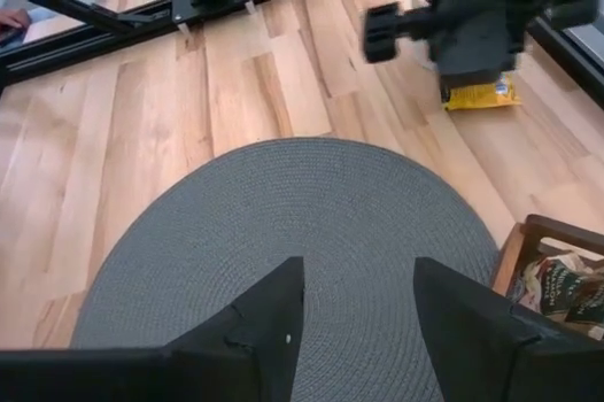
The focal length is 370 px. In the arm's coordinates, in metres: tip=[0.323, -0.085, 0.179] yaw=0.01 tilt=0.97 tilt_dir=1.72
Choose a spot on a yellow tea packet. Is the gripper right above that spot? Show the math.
Yellow tea packet: at (493, 95)
Going straight down, the gripper lands at: (393, 383)
Gap right in the picture ≈ 0.126 m
Gap up in the picture ≈ 0.259 m
Picture right, in the arm's axes = (cos(yaw), sin(yaw)) = (cos(0.01), sin(0.01)) = (1.000, 0.010)
Picture up, in the arm's axes = (-sin(yaw), cos(yaw)) = (-0.010, 1.000)
Move = gap right · picture right + gap up · picture up = 0.126 · (1.000, 0.010) + 0.259 · (-0.010, 1.000) = (0.123, 0.260) m
New position = tip + move = (0.323, -0.085) + (0.123, 0.260) = (0.446, 0.175) m
Distance to move = √(0.123² + 0.260²) = 0.288 m
Lined up (within 0.02 m)? 0.288 ≥ 0.02, so no
